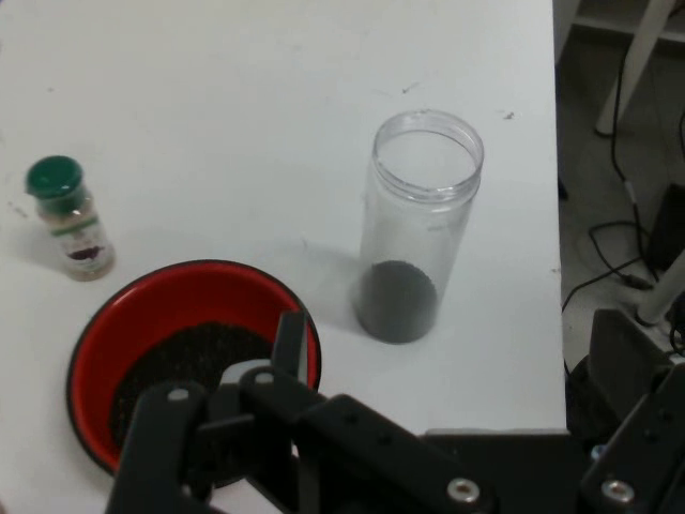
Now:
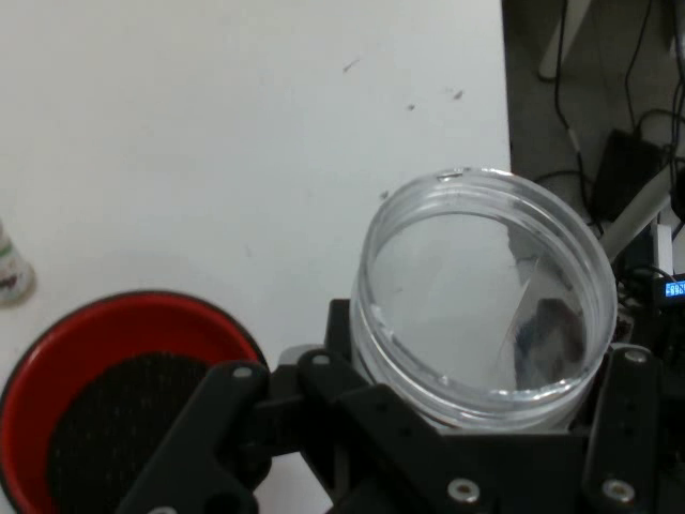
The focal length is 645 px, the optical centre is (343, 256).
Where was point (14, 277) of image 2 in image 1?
[97, 248]
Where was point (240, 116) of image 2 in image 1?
[305, 127]
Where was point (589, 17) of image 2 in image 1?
[647, 79]
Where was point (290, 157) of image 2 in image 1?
[349, 165]
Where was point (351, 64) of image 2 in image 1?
[410, 87]
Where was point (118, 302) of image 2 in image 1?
[187, 268]
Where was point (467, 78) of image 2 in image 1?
[519, 103]
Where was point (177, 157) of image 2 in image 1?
[246, 160]
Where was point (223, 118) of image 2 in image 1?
[290, 129]
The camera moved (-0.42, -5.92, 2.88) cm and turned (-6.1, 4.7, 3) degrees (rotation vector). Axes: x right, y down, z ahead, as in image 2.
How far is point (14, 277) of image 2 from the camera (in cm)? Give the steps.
In image 1: (97, 248)
Lens distortion: small
Without the rotation = (97, 248) rotated by (6.1, -4.7, -3) degrees = (31, 192)
Disparity in y = 192 - 277 = -85 px
Pixels from centre = 192 - 256 = -64 px
Depth = (focal length × move down - pixels from centre × move ahead) / disparity = (645 × (-5.92) - (-64) × 2.88) / (-85) = (-3818.4 - (-184.32)) / (-85) = -3634.08 / (-85) = 42.8 cm
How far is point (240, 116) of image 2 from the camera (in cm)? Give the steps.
In image 1: (305, 127)
Lens distortion: small
Without the rotation = (305, 127) rotated by (6.1, -4.7, -3) degrees = (241, 56)
Disparity in y = 56 - 116 = -60 px
Pixels from centre = 56 - 256 = -200 px
Depth = (focal length × move down - pixels from centre × move ahead) / disparity = (645 × (-5.92) - (-200) × 2.88) / (-60) = (-3818.4 - (-576)) / (-60) = -3242.4 / (-60) = 54.0 cm
